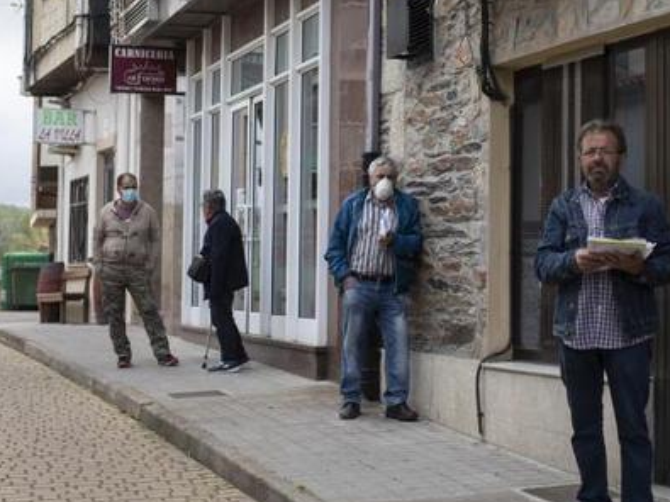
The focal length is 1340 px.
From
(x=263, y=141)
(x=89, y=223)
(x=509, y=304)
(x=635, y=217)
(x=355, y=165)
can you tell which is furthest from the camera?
(x=89, y=223)

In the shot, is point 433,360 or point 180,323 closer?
point 433,360

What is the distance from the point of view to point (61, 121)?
23.7m

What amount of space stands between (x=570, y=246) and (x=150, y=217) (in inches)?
321

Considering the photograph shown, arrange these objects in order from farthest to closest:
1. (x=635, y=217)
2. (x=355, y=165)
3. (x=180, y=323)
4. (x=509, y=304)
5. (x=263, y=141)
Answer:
(x=180, y=323) → (x=263, y=141) → (x=355, y=165) → (x=509, y=304) → (x=635, y=217)

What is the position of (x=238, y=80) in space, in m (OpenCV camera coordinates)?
(-1.08, -1.91, 15.16)

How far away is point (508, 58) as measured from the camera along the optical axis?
879 centimetres

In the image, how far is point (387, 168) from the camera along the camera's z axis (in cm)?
986

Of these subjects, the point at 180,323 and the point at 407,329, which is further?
the point at 180,323

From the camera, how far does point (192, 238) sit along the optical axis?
1676 centimetres

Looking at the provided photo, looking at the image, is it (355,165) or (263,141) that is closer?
(355,165)

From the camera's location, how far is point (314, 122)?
1262 cm

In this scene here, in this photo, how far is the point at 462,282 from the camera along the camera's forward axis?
371 inches

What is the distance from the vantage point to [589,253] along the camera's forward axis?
592 centimetres

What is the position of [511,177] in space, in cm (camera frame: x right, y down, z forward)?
(120, -50, 909)

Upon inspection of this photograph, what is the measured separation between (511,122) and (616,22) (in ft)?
5.53

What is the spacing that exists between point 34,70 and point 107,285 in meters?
14.1

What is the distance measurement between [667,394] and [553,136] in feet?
6.85

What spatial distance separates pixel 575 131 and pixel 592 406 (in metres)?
2.64

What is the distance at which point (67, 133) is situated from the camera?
23.7 metres

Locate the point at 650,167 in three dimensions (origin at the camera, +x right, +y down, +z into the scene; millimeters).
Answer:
(1767, -470, 7397)

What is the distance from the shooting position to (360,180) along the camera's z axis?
11101mm

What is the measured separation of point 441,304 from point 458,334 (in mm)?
337
